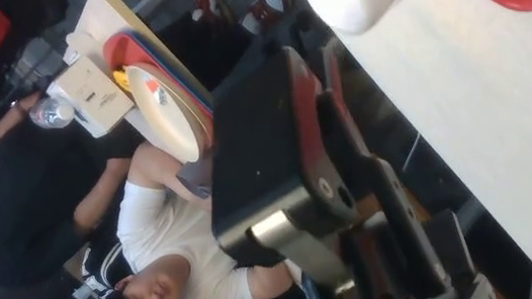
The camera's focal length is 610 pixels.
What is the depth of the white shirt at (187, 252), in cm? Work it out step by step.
Actual size ≈ 48.1 cm
Edges: (120, 207), (251, 296)
Apparent size = √((251 - 120)² + (296 - 207)²) = 158 px
Depth = focal length × actual size / apparent size = 610 × 48.1 / 158 = 185.7 cm
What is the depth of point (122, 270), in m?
2.112
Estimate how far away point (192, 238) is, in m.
1.926
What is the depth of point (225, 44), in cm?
225.7
